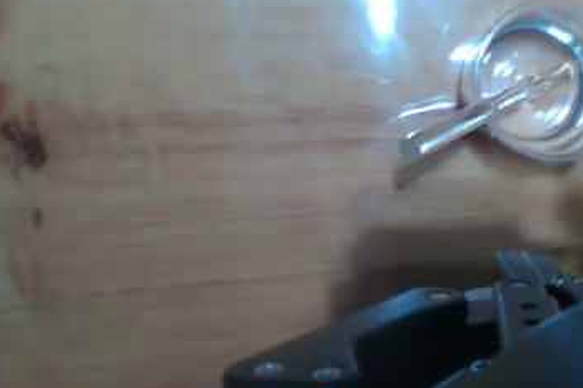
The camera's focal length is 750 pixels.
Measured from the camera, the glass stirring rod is 468 mm away.
